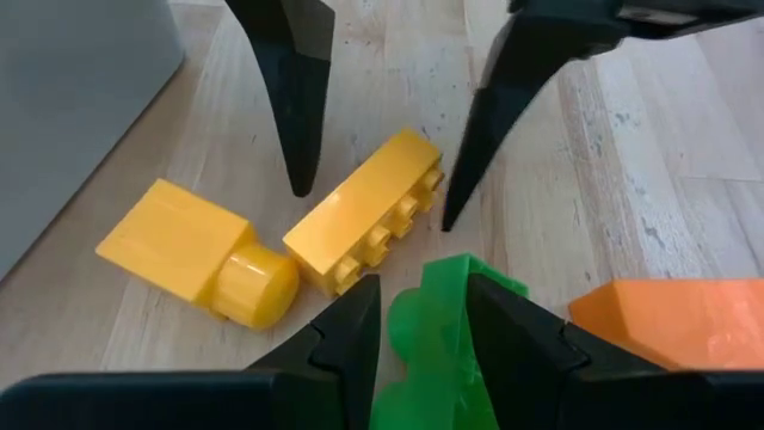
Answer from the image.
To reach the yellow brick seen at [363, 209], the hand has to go left.
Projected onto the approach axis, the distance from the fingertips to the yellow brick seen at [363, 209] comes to 0.030 m.
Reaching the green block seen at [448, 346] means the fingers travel 0.007 m to the right, 0.014 m down and 0.009 m back.
